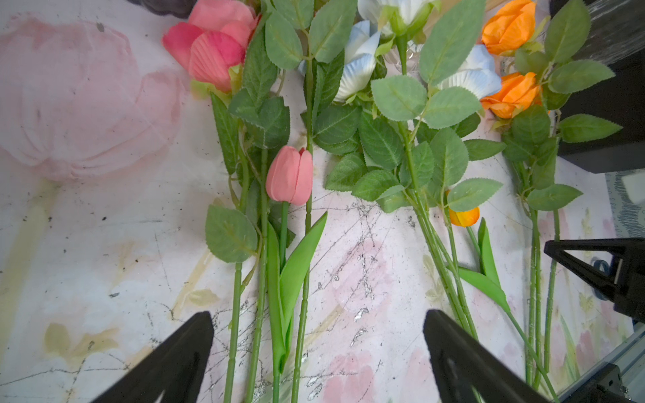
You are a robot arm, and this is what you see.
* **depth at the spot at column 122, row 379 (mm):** 62
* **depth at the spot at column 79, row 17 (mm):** 160
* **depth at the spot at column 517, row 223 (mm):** 347
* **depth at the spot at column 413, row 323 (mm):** 249
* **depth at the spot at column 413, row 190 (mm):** 230
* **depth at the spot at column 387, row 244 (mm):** 247
